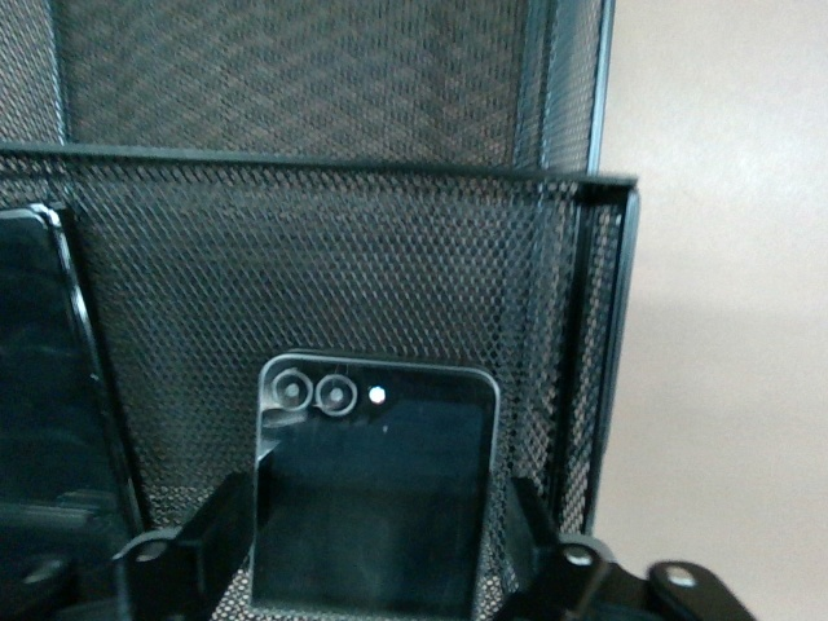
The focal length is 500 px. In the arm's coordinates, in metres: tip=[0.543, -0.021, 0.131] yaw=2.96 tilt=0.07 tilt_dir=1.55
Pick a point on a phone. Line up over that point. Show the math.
Phone: at (375, 449)
Going straight down, the gripper lands at: (384, 494)
Offset right in the image ≈ -0.002 m
Offset up in the image ≈ 0.020 m
Image right, in the arm's axes = (cos(yaw), sin(yaw)) = (cos(2.96), sin(2.96)) = (-0.984, 0.181)
Image up, in the arm's axes = (-sin(yaw), cos(yaw)) = (-0.181, -0.984)
Move = offset right × image right + offset up × image up = -0.002 × (-0.984, 0.181) + 0.020 × (-0.181, -0.984) = (-0.002, -0.020) m
Target = tip + move = (0.543, -0.021) + (-0.002, -0.020) = (0.541, -0.041) m
Distance to move = √((-0.002)² + (-0.020)²) = 0.02010 m
Lined up to begin with (within 0.02 m)? 0.02010 ≥ 0.02, so no
